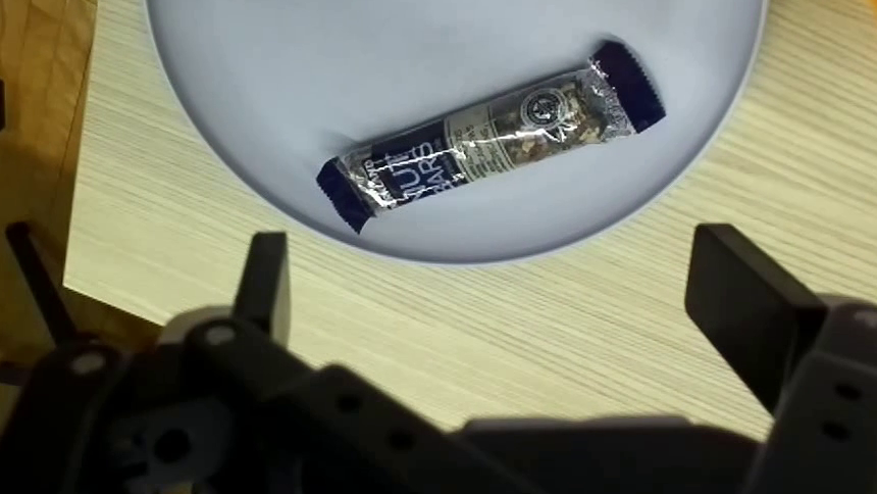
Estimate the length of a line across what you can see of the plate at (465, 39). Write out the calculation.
Real size ≈ 26.5 cm
Edges: (154, 39), (760, 39)
Apparent size = 760 - 154 = 606 px
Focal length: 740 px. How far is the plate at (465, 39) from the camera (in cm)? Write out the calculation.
Distance from the camera = focal length * real size / apparent size = 740 * 26.5 / 606 = 32.4 cm
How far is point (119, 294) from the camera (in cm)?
48.9
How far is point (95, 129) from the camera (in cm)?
41.6
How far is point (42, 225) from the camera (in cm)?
154.7
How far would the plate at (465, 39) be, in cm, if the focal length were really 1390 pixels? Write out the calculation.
Distance from the camera = focal length * real size / apparent size = 1390 * 26.5 / 606 = 60.8 cm
